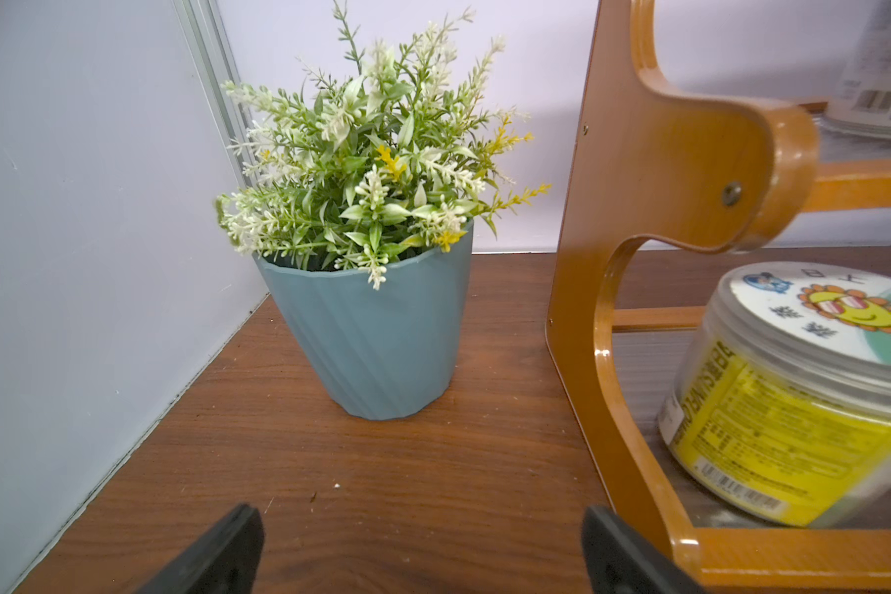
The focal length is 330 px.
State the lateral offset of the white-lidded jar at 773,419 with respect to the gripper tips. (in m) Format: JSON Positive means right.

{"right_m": 0.149}

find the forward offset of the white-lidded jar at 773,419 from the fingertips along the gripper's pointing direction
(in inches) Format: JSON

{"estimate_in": 1.7}

